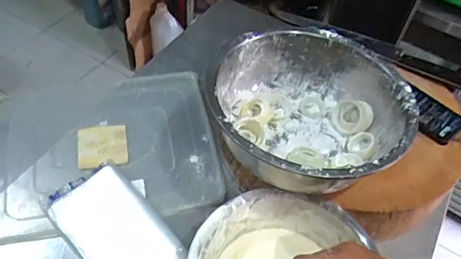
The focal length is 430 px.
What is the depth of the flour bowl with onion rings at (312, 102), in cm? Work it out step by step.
Edges: (209, 112), (419, 112)
Physical size ~ 30.1 cm
Size in pixels = 419 - 209 = 210 px
Distance from the camera = focal length * physical size / size in pixels = 430 * 30.1 / 210 = 61.6 cm
